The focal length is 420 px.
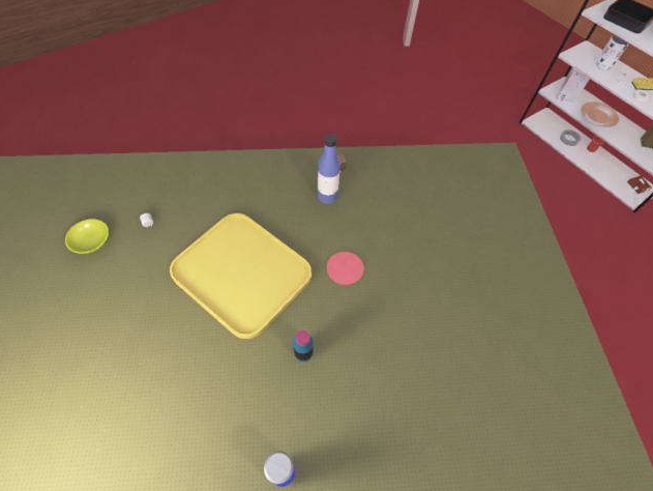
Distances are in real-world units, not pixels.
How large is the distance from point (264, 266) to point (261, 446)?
0.436 m

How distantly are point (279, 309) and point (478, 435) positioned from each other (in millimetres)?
532

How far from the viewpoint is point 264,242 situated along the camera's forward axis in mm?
1167

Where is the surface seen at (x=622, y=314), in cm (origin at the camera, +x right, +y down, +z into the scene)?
(131.3, 30.6, 187.3)

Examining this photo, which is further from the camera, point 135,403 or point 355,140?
point 355,140

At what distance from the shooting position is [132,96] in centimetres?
251.4

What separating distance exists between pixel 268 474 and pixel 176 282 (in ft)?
1.738

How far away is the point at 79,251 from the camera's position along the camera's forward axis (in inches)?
44.15

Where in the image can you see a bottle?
(328, 171)

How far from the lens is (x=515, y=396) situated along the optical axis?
97.4cm

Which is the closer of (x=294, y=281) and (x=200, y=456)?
(x=200, y=456)

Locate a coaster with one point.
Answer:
[345, 268]

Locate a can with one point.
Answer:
[279, 468]

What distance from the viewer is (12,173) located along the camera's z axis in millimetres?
1270

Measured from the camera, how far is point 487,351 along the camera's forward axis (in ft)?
3.371

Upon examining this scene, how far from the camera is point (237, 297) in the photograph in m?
1.077

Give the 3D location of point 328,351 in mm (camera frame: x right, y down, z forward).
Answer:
(5, 255, 1014)

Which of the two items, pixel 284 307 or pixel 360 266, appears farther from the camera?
pixel 360 266

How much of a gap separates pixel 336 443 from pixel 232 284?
1.511ft

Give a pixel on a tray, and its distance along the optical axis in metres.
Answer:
(241, 275), 1.112 metres

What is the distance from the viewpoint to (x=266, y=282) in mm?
1103
